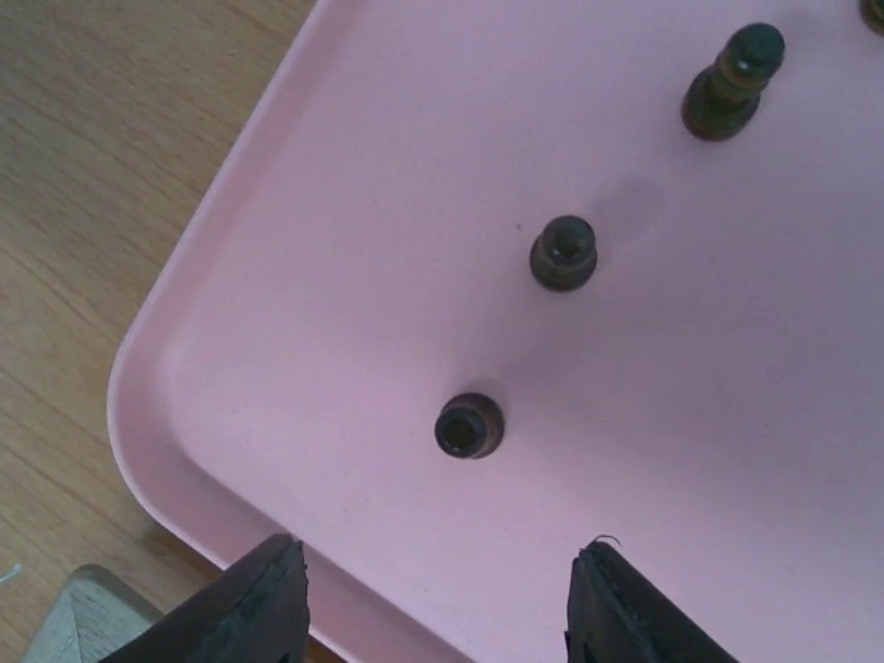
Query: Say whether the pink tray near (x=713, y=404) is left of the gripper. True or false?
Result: False
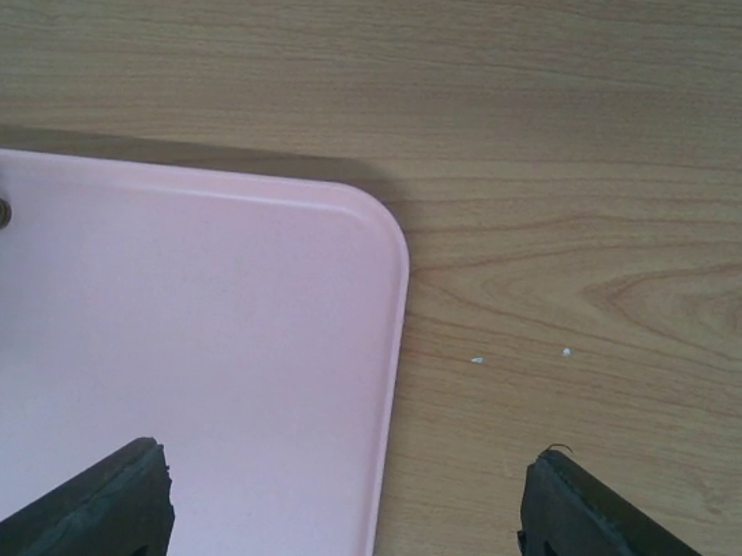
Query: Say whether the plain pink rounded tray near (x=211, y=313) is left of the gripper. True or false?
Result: True
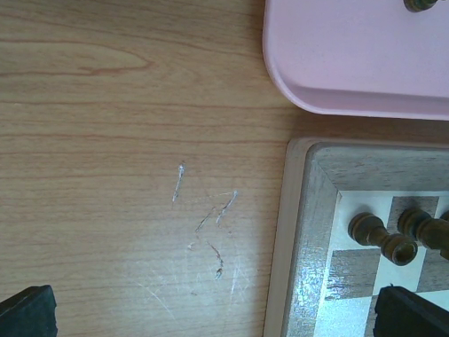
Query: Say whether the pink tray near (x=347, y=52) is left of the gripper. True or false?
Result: False
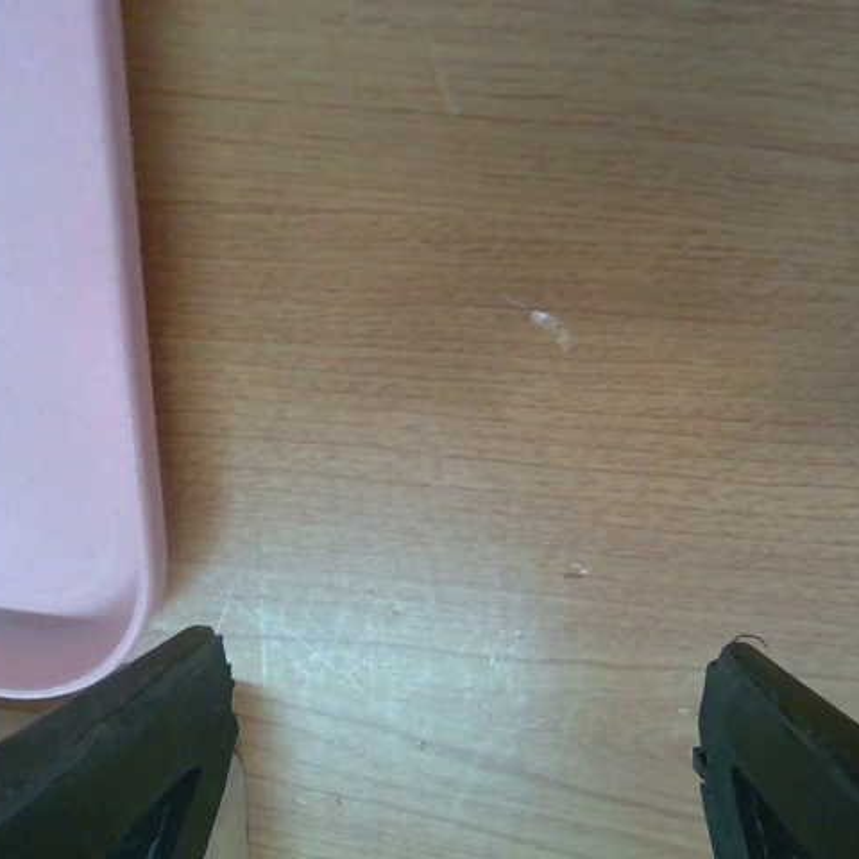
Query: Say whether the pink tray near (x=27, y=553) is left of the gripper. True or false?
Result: True
